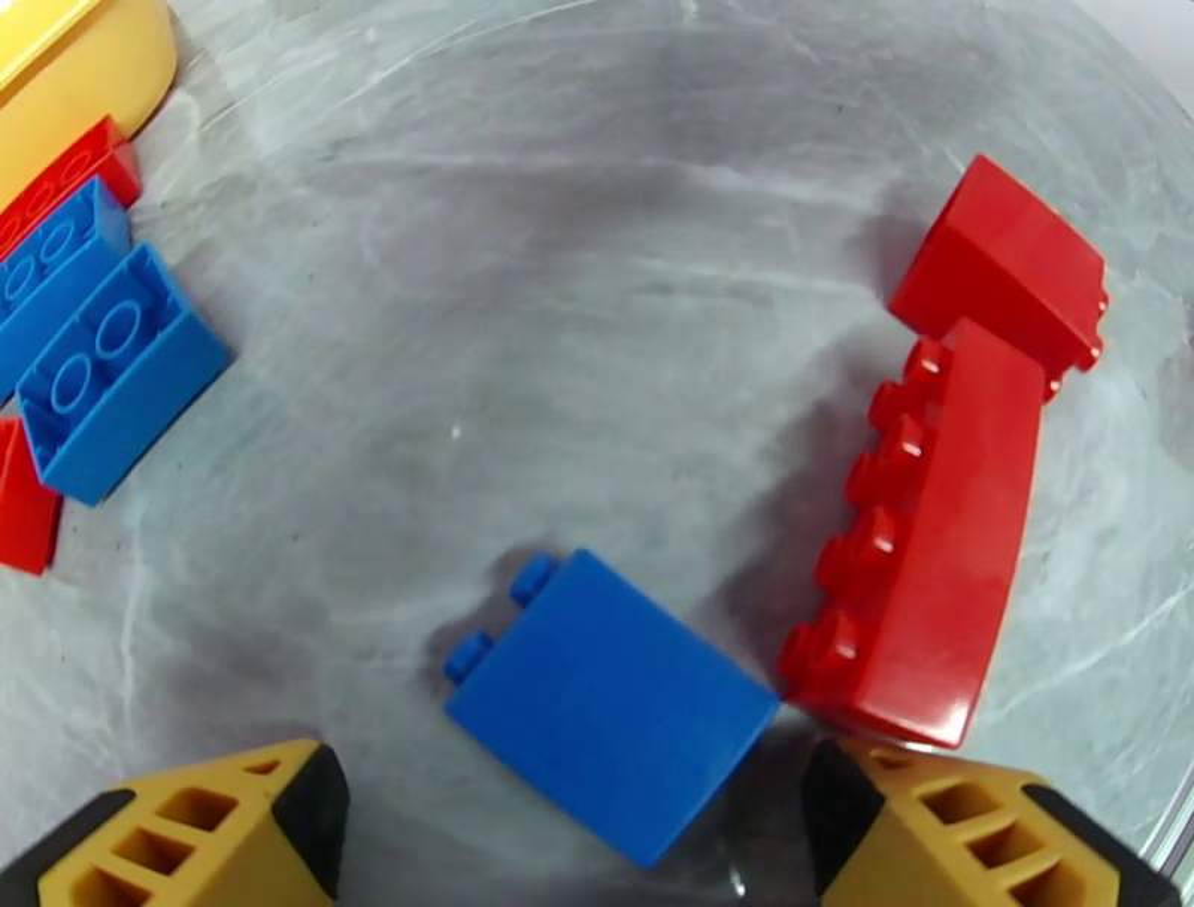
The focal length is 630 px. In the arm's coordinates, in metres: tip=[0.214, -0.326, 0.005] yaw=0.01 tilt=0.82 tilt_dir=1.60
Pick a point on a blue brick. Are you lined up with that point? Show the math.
Blue brick: at (614, 700)
Spot straight below the gripper: (594, 775)
Error right in the picture ≈ 0.003 m
Error up in the picture ≈ 0.013 m
Picture right, in the arm's axes = (cos(yaw), sin(yaw)) = (cos(0.01), sin(0.01)) = (1.000, 0.010)
Picture up, in the arm's axes = (-sin(yaw), cos(yaw)) = (-0.010, 1.000)
Move = error right · picture right + error up · picture up = 0.003 · (1.000, 0.010) + 0.013 · (-0.010, 1.000) = (0.003, 0.013) m
Target = tip + move = (0.214, -0.326) + (0.003, 0.013) = (0.217, -0.313) m
Length of the move = √(0.003² + 0.013²) = 0.013 m
Lined up (within 0.02 m)? 0.013 < 0.02, so yes
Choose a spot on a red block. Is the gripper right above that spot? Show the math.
Red block: at (1009, 269)
Spot straight below the gripper: (594, 775)
Error right in the picture ≈ 0.077 m
Error up in the picture ≈ 0.079 m
Picture right, in the arm's axes = (cos(yaw), sin(yaw)) = (cos(0.01), sin(0.01)) = (1.000, 0.010)
Picture up, in the arm's axes = (-sin(yaw), cos(yaw)) = (-0.010, 1.000)
Move = error right · picture right + error up · picture up = 0.077 · (1.000, 0.010) + 0.079 · (-0.010, 1.000) = (0.076, 0.080) m
Target = tip + move = (0.214, -0.326) + (0.076, 0.080) = (0.290, -0.246) m
Length of the move = √(0.076² + 0.080²) = 0.110 m
Lined up (within 0.02 m)? 0.110 ≥ 0.02, so no
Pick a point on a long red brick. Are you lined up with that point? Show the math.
Long red brick: at (926, 552)
Spot straight below the gripper: (594, 775)
Error right in the picture ≈ 0.044 m
Error up in the picture ≈ 0.030 m
Picture right, in the arm's axes = (cos(yaw), sin(yaw)) = (cos(0.01), sin(0.01)) = (1.000, 0.010)
Picture up, in the arm's axes = (-sin(yaw), cos(yaw)) = (-0.010, 1.000)
Move = error right · picture right + error up · picture up = 0.044 · (1.000, 0.010) + 0.030 · (-0.010, 1.000) = (0.044, 0.030) m
Target = tip + move = (0.214, -0.326) + (0.044, 0.030) = (0.258, -0.296) m
Length of the move = √(0.044² + 0.030²) = 0.053 m
Lined up (within 0.02 m)? 0.053 ≥ 0.02, so no
